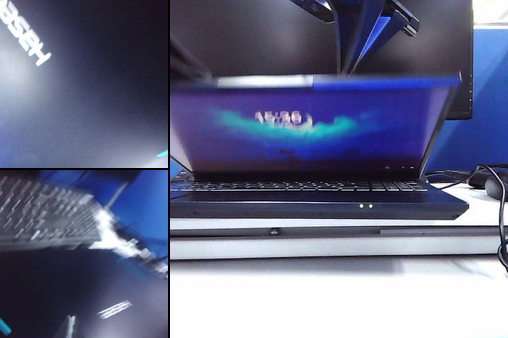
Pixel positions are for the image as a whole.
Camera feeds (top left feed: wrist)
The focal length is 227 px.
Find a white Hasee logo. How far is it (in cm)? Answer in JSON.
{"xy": [19, 27], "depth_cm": 20.3}
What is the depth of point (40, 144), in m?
0.21
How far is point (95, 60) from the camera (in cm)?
19.6
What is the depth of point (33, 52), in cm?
20.4
